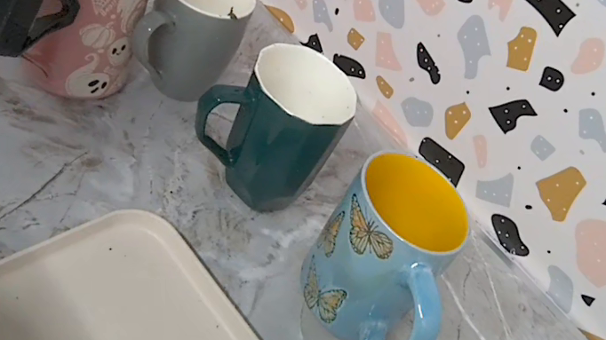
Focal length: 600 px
Is the pink mug to the right of the teal cup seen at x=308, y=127 or to the left of it, in the image?
[1] left
[2] right
1

Please state how far the handle seen at x=421, y=282 has to travel left/right, up/down and forward/back, in directions relative to the camera, to get to the pink mug seen at x=77, y=60.
[1] right by 9.9 inches; up by 5.4 inches; forward by 3.4 inches
[2] right by 9.9 inches; down by 5.4 inches; forward by 3.4 inches
[3] left by 9.9 inches; down by 5.4 inches; forward by 3.4 inches
[4] left by 9.9 inches; up by 5.4 inches; forward by 3.4 inches
4

Is the teal cup wider than 2 inches in width?
[1] No
[2] Yes
2

Picture-wise, does getting the teal cup to the pink mug require moving it down or up?
[1] down
[2] up
2

